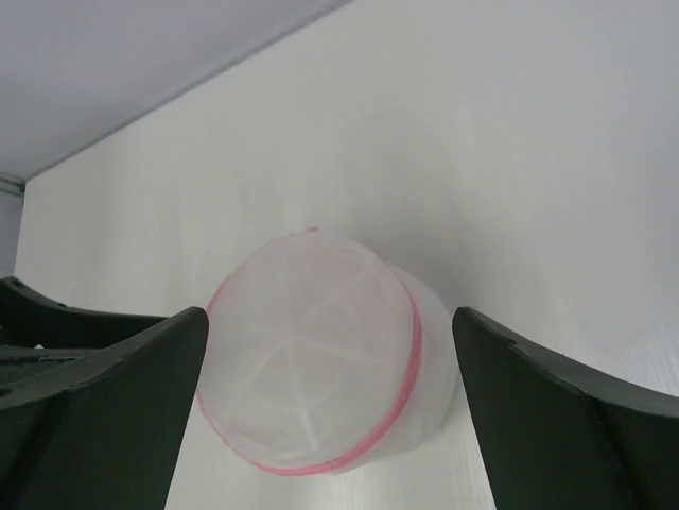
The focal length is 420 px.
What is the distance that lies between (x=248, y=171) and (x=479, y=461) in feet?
1.279

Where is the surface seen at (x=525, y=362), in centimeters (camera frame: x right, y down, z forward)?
(4.3, 2.4, 9.6)

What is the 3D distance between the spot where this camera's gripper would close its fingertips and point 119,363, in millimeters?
74

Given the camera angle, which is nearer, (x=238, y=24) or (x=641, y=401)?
(x=641, y=401)

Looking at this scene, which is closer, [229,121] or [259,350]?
[259,350]

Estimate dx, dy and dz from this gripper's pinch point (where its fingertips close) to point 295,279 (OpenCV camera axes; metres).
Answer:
(-0.027, -0.005, 0.142)

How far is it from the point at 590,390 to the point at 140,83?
27.83 inches

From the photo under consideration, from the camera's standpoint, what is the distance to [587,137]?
331mm

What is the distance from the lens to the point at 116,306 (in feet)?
1.885

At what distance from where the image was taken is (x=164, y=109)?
24.66 inches

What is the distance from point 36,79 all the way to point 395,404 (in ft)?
2.241

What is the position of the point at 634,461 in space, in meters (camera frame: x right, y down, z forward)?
(0.043, 0.030, 0.060)

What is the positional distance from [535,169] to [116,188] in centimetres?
59.1

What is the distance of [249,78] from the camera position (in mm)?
547

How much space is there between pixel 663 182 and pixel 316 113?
33.5 centimetres

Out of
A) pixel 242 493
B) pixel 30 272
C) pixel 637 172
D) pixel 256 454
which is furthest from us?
pixel 30 272

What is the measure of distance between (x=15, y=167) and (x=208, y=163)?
1.692ft

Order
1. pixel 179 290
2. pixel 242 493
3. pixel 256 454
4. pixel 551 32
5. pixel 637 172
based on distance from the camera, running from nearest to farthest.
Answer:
pixel 256 454 → pixel 637 172 → pixel 551 32 → pixel 242 493 → pixel 179 290

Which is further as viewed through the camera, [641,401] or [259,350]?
[259,350]

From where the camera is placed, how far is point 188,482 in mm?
446

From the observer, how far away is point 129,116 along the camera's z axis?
681 mm

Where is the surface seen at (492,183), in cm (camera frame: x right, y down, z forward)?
(13.3, -6.5, 36.0)

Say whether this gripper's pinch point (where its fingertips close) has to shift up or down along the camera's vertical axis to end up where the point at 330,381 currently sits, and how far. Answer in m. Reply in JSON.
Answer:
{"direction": "down", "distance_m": 0.056}

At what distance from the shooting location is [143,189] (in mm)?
605

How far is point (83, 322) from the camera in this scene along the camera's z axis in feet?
0.934

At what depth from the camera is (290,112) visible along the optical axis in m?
0.497

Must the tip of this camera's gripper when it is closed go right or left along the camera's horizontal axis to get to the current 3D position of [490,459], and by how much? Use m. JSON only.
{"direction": "right", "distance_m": 0.046}
